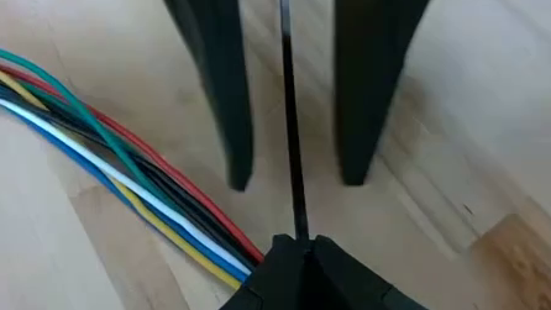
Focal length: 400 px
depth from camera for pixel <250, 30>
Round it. Maybe 19cm.
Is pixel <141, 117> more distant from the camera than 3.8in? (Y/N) Y
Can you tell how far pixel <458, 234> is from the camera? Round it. 16cm or so.
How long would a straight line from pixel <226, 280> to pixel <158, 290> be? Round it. It comes to 2cm.
